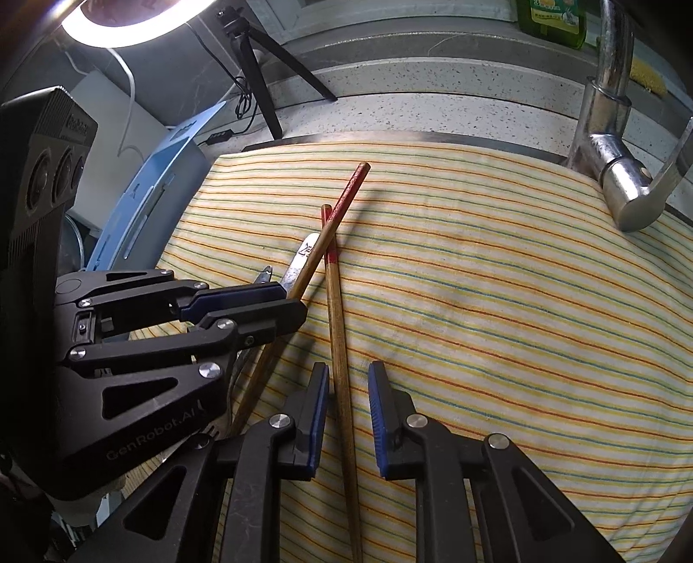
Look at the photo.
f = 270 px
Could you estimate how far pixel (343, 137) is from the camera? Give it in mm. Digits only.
248
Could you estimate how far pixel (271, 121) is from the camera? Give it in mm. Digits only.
274
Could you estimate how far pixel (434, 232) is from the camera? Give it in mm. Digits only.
137
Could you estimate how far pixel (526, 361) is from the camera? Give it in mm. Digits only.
100
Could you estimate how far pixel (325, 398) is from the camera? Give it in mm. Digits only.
96
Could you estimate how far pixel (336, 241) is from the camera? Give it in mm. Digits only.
159
